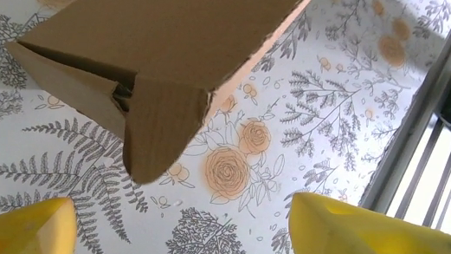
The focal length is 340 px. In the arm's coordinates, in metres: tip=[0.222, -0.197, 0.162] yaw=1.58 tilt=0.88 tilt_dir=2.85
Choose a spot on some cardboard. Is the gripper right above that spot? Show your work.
Cardboard: at (148, 54)
Where the gripper would land: (106, 219)
Error right in the picture ≈ -0.009 m, ignoring height (the point only appears right of the landing spot because of the viewpoint)
Error up in the picture ≈ 0.053 m
Picture right, in the arm's axes = (cos(yaw), sin(yaw)) = (cos(1.58), sin(1.58)) = (-0.009, 1.000)
Picture up, in the arm's axes = (-sin(yaw), cos(yaw)) = (-1.000, -0.009)
Move = error right × picture right + error up × picture up = -0.009 × (-0.009, 1.000) + 0.053 × (-1.000, -0.009) = (-0.053, -0.009) m
Goal = tip + move = (0.222, -0.197) + (-0.053, -0.009) = (0.169, -0.206) m
Length of the move = √((-0.053)² + (-0.009)²) = 0.054 m
Lined up (within 0.02 m)? 0.054 ≥ 0.02, so no
